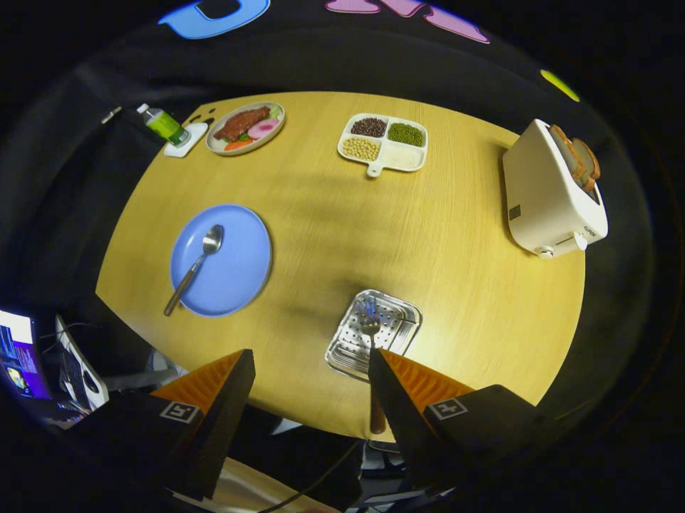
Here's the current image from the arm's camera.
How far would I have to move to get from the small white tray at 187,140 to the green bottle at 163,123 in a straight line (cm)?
~10.7 cm
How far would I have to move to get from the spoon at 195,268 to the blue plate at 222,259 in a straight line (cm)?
~5.1 cm
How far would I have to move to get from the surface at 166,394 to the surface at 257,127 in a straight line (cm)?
~56.3 cm
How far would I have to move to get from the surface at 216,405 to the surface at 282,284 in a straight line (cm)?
~26.7 cm
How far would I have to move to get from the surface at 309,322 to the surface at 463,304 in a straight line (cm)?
~22.0 cm
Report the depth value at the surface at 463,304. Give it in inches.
Estimated at 11.5 in.
